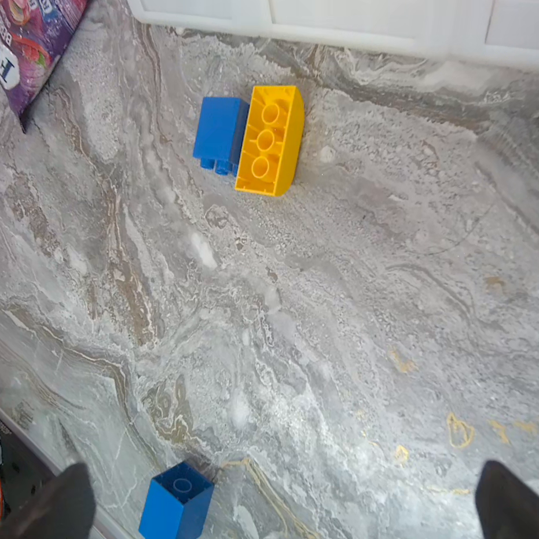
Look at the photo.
Could you tell me whether the yellow brick at 275,117 would fit into a gap 90 mm wide?
Yep

